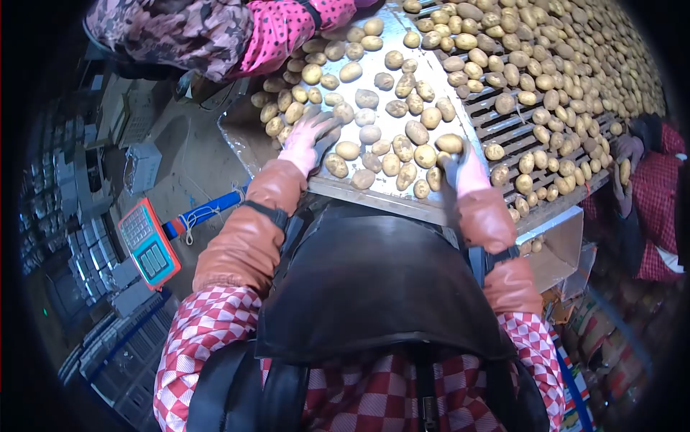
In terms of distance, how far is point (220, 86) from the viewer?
1.185 metres

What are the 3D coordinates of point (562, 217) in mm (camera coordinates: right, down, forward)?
(571, 4, 424)

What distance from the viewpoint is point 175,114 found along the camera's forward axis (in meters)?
1.327

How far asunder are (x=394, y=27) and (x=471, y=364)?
619 millimetres

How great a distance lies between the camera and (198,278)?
24.1cm

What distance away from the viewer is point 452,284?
20.2 cm

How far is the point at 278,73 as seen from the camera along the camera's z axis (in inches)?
17.26

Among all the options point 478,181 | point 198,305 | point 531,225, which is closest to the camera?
point 198,305

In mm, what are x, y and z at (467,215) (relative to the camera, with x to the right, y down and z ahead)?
(177, -2, 334)

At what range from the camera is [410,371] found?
12.1 cm

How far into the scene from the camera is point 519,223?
1.499ft

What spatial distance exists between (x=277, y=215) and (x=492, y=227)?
14.36 inches

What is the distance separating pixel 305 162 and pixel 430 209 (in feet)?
0.972

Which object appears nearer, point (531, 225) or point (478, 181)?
point (478, 181)

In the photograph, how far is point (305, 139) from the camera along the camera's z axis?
40.3 cm

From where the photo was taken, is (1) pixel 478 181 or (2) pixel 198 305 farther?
(1) pixel 478 181

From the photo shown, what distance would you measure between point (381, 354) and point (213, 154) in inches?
69.04

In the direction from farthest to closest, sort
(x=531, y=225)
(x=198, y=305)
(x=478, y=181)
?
(x=531, y=225) > (x=478, y=181) > (x=198, y=305)

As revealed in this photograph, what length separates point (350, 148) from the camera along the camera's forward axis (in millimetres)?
468

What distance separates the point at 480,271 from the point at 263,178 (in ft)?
1.309

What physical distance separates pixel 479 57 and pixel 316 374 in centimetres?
60.3

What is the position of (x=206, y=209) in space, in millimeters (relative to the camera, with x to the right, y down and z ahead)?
(-589, -25, 700)
